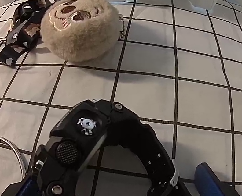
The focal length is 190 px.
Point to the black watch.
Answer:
(89, 163)

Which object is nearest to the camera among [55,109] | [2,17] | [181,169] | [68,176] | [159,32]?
[68,176]

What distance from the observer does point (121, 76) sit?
0.494ft

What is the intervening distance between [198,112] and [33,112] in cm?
12.5

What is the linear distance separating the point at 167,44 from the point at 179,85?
49 millimetres

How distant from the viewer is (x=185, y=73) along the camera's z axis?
0.152 metres

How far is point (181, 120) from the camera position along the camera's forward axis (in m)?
0.129

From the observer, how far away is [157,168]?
9.9cm

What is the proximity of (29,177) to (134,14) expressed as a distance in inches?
7.46

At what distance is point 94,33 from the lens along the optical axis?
5.03 inches

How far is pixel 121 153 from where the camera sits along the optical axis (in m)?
0.117

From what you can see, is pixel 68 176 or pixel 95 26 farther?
pixel 95 26

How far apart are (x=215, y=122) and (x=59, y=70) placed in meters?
0.132

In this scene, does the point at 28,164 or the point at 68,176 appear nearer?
the point at 68,176

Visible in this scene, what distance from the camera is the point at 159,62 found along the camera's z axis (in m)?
0.158

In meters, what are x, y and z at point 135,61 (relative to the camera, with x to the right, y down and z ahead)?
(0.012, -0.031, 0.158)

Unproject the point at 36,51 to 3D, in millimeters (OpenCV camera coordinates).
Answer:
(-83, -48, 170)

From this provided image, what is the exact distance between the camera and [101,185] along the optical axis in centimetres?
10.6
